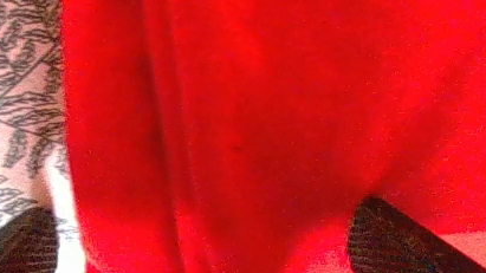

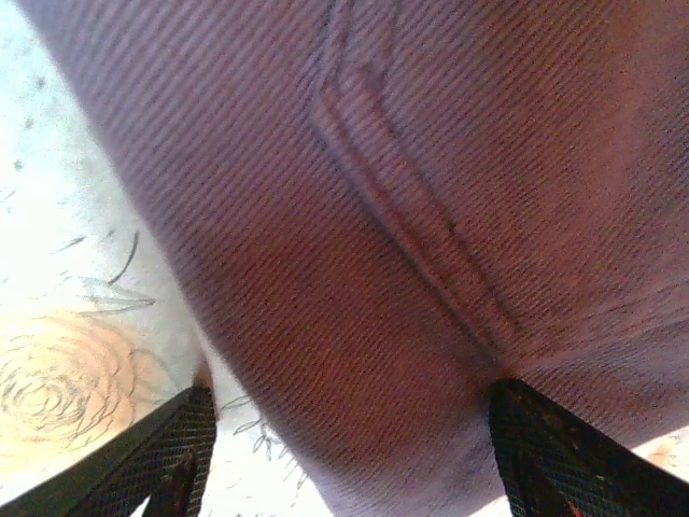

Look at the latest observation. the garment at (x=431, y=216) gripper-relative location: 1 cm right / 5 cm up / 0 cm back
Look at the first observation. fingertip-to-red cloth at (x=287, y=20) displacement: 1 cm right / 5 cm up / 0 cm back
